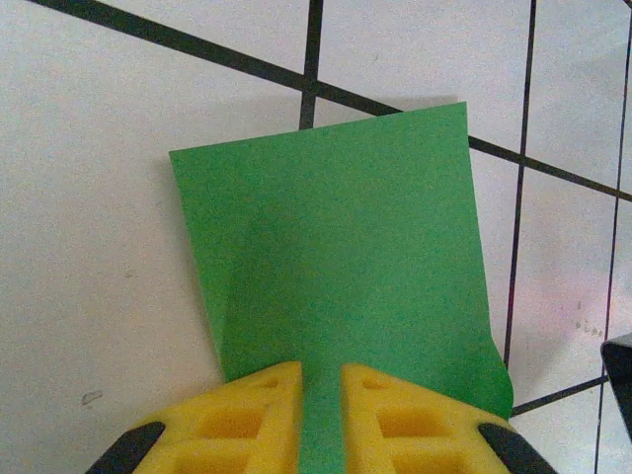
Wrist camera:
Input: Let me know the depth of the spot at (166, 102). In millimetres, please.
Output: Somewhere near 76 mm.
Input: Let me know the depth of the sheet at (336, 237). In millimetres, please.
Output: Somewhere near 98 mm.
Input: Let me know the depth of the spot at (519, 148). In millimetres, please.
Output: Somewhere near 149 mm.
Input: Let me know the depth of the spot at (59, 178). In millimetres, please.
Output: Somewhere near 66 mm.
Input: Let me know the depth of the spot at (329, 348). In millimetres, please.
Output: Somewhere near 99 mm.
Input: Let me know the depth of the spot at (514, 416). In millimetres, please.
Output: Somewhere near 156 mm.
